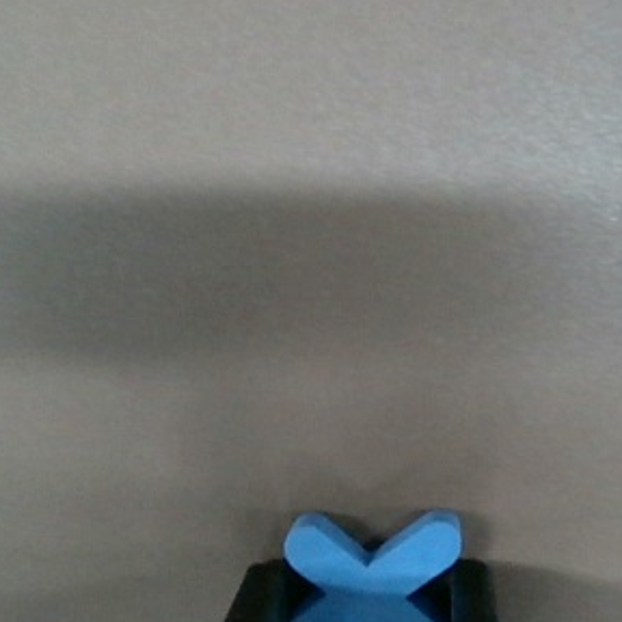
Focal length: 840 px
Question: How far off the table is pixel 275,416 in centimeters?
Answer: Relative to the table, the height of pixel 275,416 is 0.0 cm.

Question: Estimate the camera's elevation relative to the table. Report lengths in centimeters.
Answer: The camera is 15.1 cm above the table.

